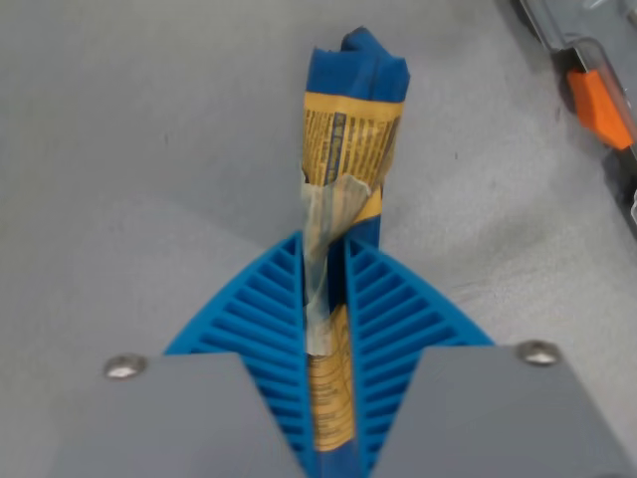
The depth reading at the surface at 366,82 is 14.8 cm.
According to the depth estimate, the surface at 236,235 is 21.4 cm from the camera.
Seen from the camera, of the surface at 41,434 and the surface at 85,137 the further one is the surface at 41,434.
